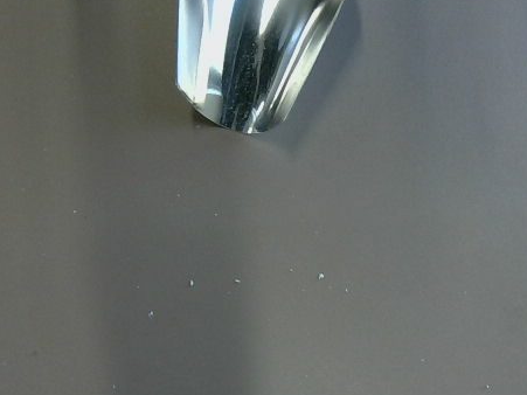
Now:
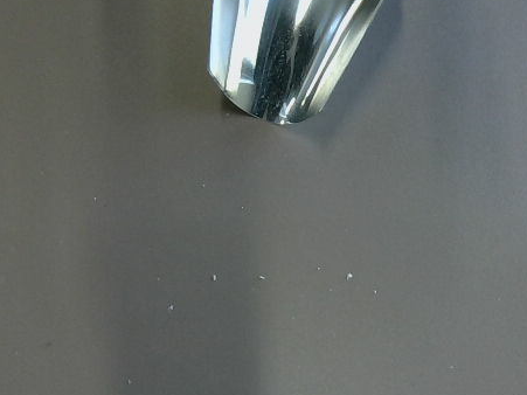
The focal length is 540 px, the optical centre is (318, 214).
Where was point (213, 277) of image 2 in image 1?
[190, 282]
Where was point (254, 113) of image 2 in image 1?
[223, 124]
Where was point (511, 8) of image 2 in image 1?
[464, 14]
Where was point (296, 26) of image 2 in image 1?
[260, 39]
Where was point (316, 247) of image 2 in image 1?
[288, 249]
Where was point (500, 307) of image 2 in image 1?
[467, 300]
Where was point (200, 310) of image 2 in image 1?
[179, 315]
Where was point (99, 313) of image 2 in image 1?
[82, 322]
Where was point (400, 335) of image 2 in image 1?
[372, 331]
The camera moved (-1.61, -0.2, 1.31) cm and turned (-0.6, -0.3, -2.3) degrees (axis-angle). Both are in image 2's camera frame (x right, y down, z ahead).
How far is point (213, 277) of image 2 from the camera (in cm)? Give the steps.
In image 1: (190, 282)
Lens distortion: small
With the camera's turn undone = (190, 282) rotated by (0.6, 0.3, 2.3) degrees = (191, 271)
Shift in x = 191 - 213 = -22 px
Pixels from centre = 191 - 318 = -127 px
Depth = (focal length * move right - pixels from centre * move ahead) / shift = (540 * (-1.61) - (-127) * 1.31) / (-22) = (-869.4 - (-166.37)) / (-22) = -703.03 / (-22) = 32.0 cm
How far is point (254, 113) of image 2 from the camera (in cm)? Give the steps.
In image 1: (223, 124)
Lens distortion: small
With the camera's turn undone = (223, 124) rotated by (0.6, 0.3, 2.3) degrees = (230, 115)
Shift in x = 230 - 254 = -24 px
Pixels from centre = 230 - 318 = -88 px
Depth = (focal length * move right - pixels from centre * move ahead) / shift = (540 * (-1.61) - (-88) * 1.31) / (-24) = (-869.4 - (-115.28)) / (-24) = -754.12 / (-24) = 31.4 cm
